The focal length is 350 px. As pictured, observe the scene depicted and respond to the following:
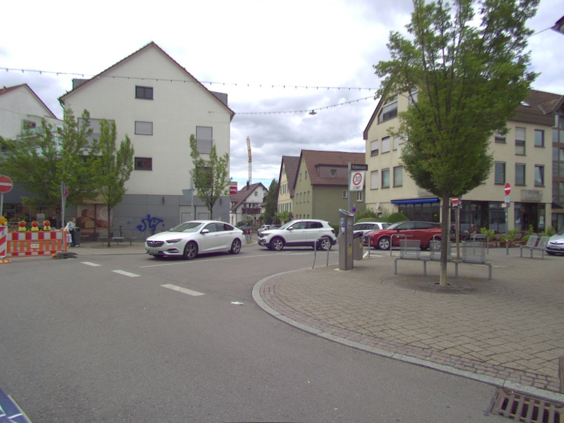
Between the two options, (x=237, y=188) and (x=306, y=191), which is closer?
(x=237, y=188)

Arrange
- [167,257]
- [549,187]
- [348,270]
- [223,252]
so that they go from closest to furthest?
[348,270] < [167,257] < [223,252] < [549,187]

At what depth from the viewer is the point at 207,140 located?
28.9 meters

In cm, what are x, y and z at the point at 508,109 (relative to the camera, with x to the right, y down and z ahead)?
(389, -171, 623)

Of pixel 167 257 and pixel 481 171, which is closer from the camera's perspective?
pixel 481 171

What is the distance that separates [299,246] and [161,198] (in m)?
14.7

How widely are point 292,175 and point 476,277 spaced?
149ft

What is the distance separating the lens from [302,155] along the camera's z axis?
46.5 meters

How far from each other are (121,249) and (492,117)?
17425 mm

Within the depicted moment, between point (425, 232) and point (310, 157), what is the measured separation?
28.1 m

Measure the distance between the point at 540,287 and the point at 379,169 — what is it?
26811 mm

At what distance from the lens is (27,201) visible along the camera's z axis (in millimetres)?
22688

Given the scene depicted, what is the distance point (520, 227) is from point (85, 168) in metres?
32.8

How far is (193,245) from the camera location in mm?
12858

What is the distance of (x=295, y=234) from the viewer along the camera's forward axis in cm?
1781

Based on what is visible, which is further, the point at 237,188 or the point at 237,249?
the point at 237,188

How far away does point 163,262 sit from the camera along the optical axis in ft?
40.5

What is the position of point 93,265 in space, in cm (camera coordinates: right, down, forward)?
(-615, 172, 1120)

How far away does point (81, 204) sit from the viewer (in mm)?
21840

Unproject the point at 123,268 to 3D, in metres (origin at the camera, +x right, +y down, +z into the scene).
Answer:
(-4.84, 1.69, 10.56)

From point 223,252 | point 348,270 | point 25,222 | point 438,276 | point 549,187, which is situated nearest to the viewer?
point 438,276

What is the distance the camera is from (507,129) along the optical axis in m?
7.46

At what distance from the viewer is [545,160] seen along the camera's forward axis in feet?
98.2
